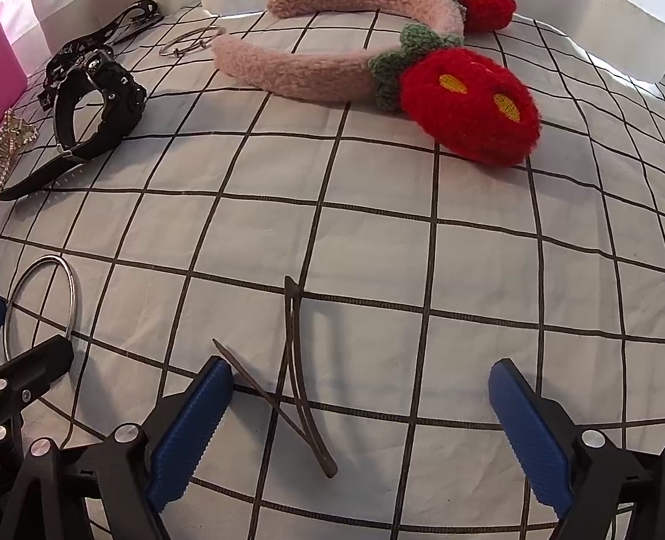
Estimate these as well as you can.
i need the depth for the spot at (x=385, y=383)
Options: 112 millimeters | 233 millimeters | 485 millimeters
112 millimeters
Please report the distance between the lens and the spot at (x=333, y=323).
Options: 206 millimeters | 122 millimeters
122 millimeters
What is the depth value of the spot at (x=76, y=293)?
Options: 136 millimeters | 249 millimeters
136 millimeters
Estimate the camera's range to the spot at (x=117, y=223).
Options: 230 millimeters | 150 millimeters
150 millimeters
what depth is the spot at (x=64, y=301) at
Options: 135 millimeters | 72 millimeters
135 millimeters
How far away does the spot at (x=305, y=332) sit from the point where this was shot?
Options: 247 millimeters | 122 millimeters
122 millimeters
